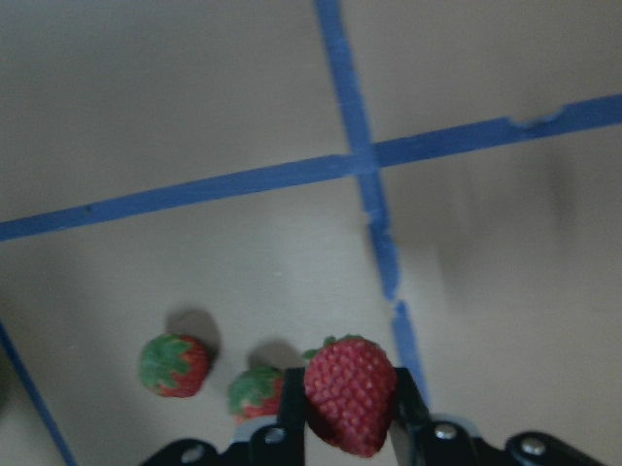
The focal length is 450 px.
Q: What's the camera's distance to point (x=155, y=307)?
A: 0.233 m
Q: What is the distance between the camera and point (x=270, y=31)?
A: 0.170 m
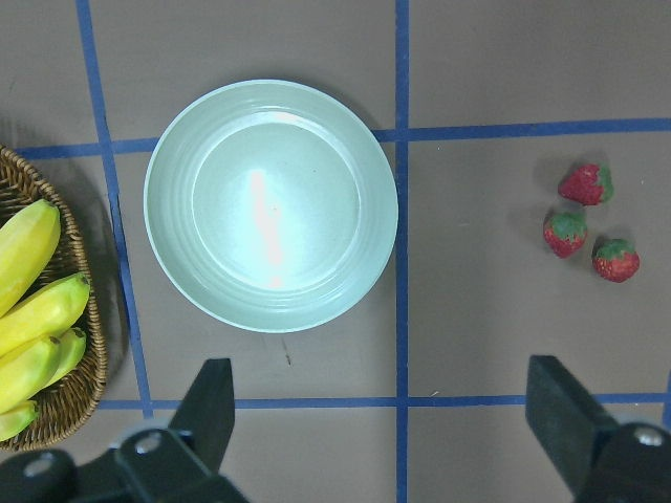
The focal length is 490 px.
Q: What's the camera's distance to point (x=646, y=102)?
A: 0.369 m
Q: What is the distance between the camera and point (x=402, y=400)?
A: 0.444 m
